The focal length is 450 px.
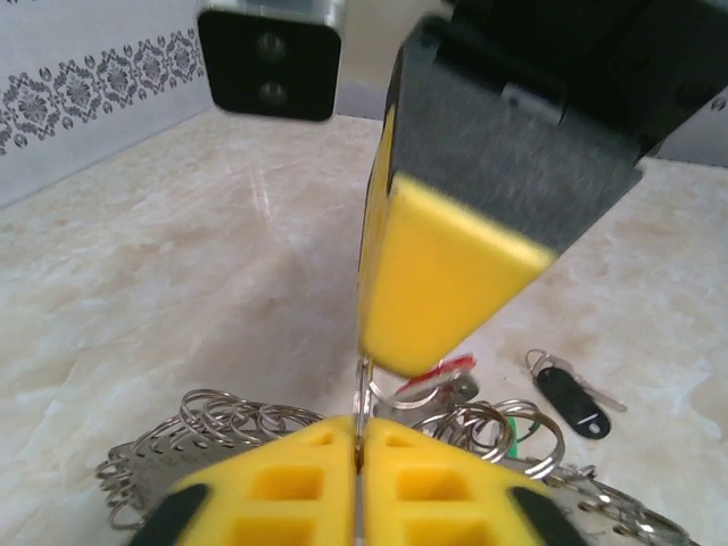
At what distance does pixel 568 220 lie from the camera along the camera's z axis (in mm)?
88

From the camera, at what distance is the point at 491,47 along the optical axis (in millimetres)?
109

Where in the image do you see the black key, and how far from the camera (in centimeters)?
[575, 400], 25.3 centimeters

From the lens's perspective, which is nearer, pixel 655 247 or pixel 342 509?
pixel 342 509

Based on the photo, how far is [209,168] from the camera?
521 millimetres

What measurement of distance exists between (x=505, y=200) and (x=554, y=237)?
1.2 cm

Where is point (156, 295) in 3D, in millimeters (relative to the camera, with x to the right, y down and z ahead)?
(-155, 14, 347)

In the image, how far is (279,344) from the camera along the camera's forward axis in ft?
0.99

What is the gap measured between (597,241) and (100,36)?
61.7 centimetres

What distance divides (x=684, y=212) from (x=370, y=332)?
17.61 inches

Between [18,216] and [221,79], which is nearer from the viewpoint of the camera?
[221,79]

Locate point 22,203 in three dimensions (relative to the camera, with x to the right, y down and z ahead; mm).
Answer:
(-355, -78, 470)

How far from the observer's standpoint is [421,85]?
9.6cm

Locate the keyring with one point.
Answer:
[216,419]

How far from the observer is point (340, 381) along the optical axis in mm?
276

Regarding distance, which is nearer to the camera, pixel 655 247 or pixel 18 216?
pixel 655 247

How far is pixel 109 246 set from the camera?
0.40 m

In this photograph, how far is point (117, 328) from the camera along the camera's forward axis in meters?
0.32

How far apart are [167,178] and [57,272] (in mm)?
175
